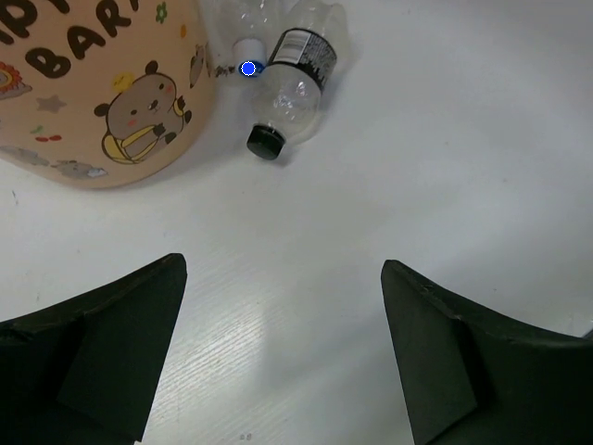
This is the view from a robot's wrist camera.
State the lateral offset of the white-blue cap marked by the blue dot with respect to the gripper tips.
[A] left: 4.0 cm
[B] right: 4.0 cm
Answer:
[A]
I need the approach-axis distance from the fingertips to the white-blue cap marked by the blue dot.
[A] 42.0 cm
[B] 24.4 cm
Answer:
[B]
